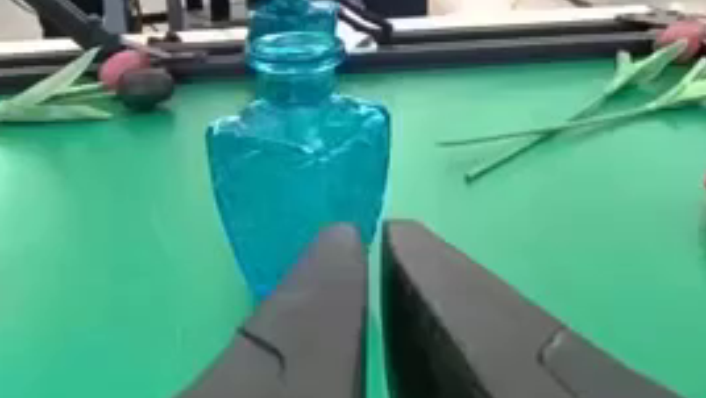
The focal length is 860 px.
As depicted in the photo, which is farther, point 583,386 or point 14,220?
point 14,220

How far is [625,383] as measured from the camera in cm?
7.0

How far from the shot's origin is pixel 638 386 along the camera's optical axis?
0.07m

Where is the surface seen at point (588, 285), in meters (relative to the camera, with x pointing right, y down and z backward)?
(0.115, 0.042, -0.441)

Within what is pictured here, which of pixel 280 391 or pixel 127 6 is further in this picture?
pixel 127 6

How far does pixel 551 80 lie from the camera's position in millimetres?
724

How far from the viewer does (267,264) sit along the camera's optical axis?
0.41 meters

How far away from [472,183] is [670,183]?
0.390ft

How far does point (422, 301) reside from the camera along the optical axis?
8.7cm

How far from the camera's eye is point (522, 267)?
0.46m

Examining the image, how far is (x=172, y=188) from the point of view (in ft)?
1.81

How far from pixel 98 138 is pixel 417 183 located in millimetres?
250

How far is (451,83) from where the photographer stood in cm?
73.1

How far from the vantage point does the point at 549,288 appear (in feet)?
1.44

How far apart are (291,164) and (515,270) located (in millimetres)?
145

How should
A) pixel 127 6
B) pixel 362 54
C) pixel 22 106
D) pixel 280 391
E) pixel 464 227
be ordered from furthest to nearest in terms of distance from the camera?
pixel 127 6, pixel 362 54, pixel 22 106, pixel 464 227, pixel 280 391

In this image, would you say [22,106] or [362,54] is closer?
[22,106]

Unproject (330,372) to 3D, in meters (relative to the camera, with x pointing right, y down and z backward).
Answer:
(-0.002, 0.014, -0.070)

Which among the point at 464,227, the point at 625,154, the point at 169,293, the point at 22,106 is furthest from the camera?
the point at 22,106

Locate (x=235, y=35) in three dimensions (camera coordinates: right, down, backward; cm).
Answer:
(-11.7, -16.3, -84.0)

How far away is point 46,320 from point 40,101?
11.75 inches

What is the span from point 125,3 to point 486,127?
62.30 inches

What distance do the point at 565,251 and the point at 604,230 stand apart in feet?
0.12
